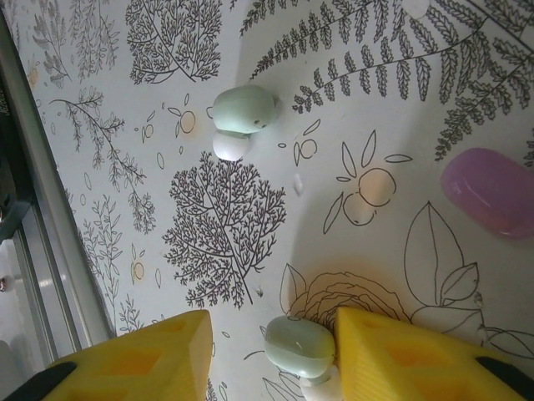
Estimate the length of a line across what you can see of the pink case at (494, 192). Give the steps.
Physical span ≈ 1.4 cm
Edge pixels: (477, 221), (514, 161)
Span in the image = √((514 − 477)² + (221 − 161)²) = 70 px
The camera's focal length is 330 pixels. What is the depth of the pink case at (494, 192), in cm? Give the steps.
Distance from the camera = focal length × physical span ÷ span in the image = 330 × 1.4 ÷ 70 = 6.6 cm
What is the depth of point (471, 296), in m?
0.077
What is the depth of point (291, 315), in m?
0.105
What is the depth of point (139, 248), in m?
0.151
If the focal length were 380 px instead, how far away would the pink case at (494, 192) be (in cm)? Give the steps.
Distance from the camera = focal length × physical span ÷ span in the image = 380 × 1.4 ÷ 70 = 7.6 cm
